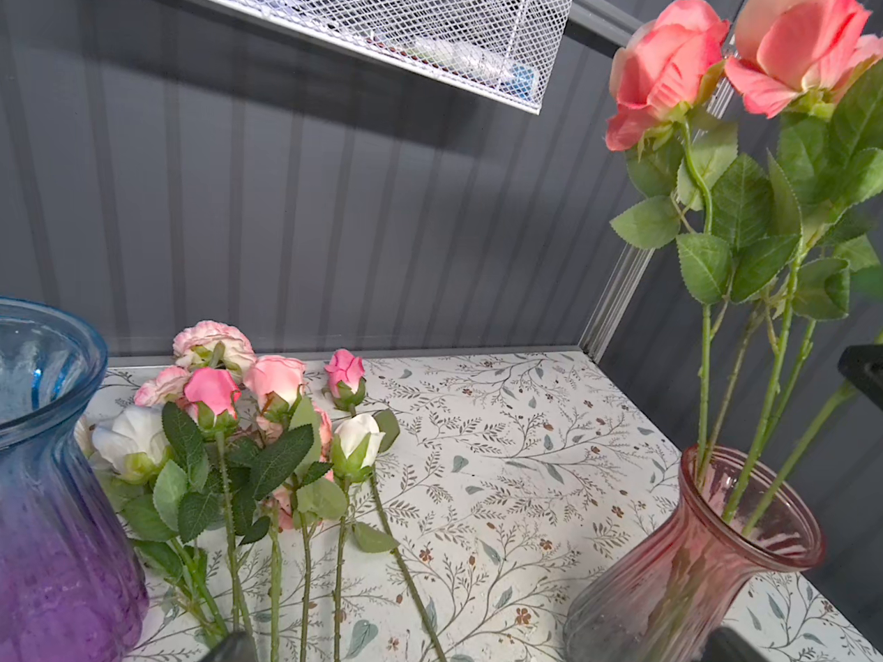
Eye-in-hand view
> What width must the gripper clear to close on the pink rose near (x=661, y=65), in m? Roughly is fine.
about 0.05 metres
